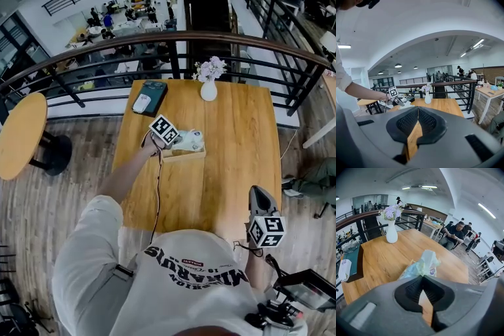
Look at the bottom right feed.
- the surface at (x=441, y=255) depth value: 508 mm
- the surface at (x=398, y=235) depth (from camera): 565 mm
- distance from camera to the surface at (x=464, y=253): 2492 mm
- straight-line distance the surface at (x=457, y=248) to the surface at (x=443, y=276): 3139 mm
- the surface at (x=443, y=276) depth (from camera): 343 mm
- the surface at (x=441, y=255) → the surface at (x=398, y=235) length: 553 mm
